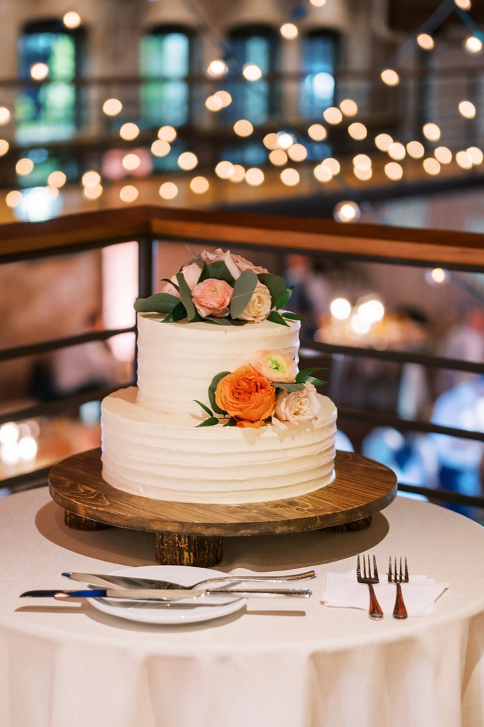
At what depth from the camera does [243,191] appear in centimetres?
1079

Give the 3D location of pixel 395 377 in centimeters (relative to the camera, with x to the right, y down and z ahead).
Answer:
(126, 12, 924)

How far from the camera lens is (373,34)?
1105 centimetres

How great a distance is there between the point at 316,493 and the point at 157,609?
1.06 feet

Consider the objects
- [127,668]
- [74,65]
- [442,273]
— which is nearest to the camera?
[127,668]

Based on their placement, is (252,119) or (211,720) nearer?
(211,720)

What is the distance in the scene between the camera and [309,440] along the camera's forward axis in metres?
1.49

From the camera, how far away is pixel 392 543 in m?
1.59

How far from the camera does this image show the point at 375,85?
10882mm

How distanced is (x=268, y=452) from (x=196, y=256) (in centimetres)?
33

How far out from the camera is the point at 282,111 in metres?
11.2

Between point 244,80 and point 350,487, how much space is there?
383 inches

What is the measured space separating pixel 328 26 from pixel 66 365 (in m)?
4.35

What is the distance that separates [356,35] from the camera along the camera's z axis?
11061mm

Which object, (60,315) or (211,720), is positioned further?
(60,315)

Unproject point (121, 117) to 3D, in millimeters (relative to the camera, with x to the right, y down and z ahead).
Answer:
(-1155, -2347, 10787)

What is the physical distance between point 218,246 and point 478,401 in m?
4.71

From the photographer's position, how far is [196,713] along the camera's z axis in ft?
4.11

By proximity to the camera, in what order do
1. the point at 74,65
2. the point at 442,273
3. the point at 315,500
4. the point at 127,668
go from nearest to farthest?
the point at 127,668
the point at 315,500
the point at 442,273
the point at 74,65

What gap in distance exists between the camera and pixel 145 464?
4.80ft

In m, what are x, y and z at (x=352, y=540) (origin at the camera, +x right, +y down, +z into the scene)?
(0.16, 0.25, 1.60)

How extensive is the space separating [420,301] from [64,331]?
3679mm

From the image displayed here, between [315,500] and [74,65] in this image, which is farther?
[74,65]
